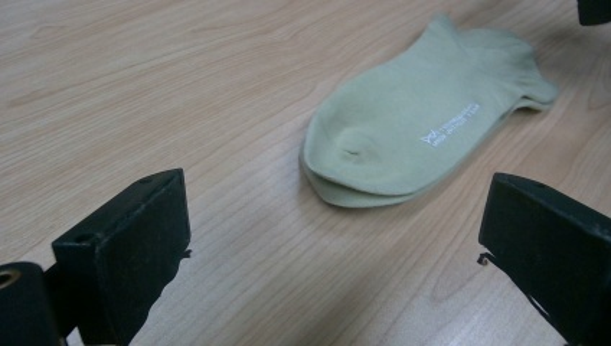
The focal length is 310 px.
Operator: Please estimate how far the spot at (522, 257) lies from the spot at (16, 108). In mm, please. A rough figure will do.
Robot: 246 millimeters
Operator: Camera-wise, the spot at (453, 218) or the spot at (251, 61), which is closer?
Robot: the spot at (453, 218)
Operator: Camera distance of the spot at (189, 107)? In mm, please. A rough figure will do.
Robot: 186 millimeters
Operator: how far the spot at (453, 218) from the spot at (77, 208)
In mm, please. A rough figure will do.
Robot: 184 millimeters
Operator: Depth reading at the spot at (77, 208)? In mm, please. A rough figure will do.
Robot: 147 millimeters
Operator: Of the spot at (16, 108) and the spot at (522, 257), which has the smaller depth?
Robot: the spot at (522, 257)
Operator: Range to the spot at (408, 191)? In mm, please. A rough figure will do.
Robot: 158 millimeters
